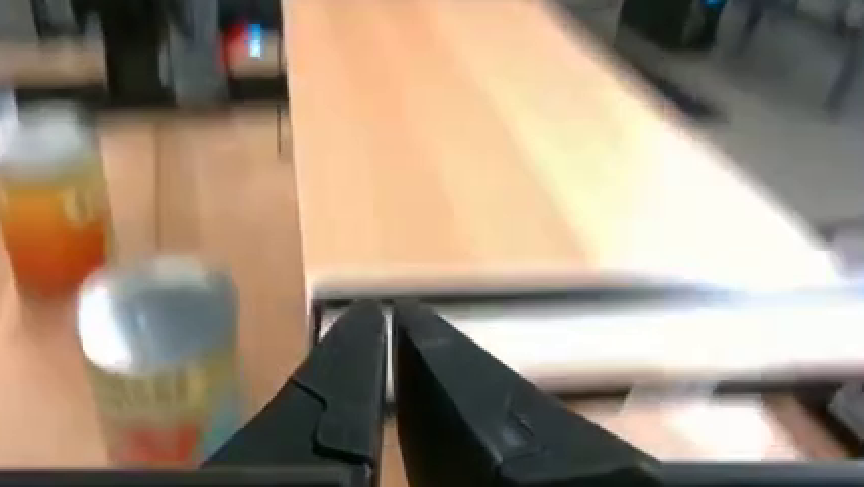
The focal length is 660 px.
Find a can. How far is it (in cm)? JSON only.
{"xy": [154, 306], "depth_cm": 28.1}
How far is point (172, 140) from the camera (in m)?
0.591
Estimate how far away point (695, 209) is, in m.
0.265
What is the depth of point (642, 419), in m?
0.357
